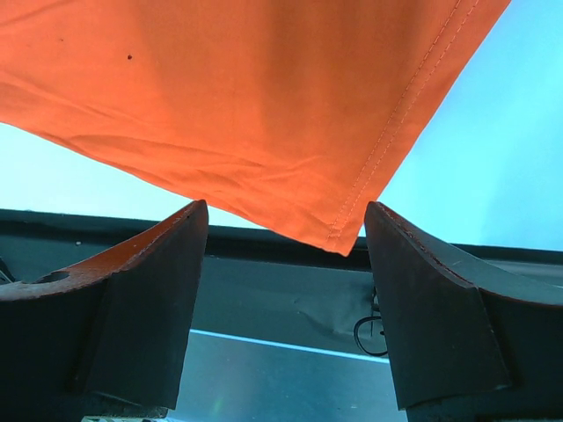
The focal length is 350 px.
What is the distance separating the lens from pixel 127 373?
82 millimetres

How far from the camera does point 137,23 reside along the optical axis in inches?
7.24

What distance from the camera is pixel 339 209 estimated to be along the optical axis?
8.86 inches

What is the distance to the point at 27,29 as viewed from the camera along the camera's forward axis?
20.0 centimetres

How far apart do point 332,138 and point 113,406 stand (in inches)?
6.41

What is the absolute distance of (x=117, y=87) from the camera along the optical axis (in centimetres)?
21.0

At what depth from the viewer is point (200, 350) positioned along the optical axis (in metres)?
0.400

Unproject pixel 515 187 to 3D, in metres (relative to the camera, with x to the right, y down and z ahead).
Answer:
(0.130, -0.014, 0.193)

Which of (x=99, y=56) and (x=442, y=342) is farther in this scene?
(x=99, y=56)

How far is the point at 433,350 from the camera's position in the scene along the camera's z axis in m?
0.085

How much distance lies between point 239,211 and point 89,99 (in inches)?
4.79

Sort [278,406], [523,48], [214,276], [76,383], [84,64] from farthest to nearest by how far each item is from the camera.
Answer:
[278,406] → [214,276] → [84,64] → [523,48] → [76,383]

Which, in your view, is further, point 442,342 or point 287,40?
point 287,40

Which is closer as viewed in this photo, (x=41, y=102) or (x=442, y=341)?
(x=442, y=341)

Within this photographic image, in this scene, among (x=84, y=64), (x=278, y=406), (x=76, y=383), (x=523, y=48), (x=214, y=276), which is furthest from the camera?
(x=278, y=406)

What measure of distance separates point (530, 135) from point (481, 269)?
133 millimetres

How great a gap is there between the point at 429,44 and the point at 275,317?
0.822 feet

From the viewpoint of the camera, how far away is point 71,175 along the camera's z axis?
0.275 metres

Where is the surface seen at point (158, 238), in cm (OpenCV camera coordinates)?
(-3.8, 0.8, 10.2)

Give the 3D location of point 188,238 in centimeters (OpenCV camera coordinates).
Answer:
(-3.4, 0.9, 12.1)

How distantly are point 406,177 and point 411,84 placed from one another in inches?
2.15

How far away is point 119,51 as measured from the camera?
7.71 inches

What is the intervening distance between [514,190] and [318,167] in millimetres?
112
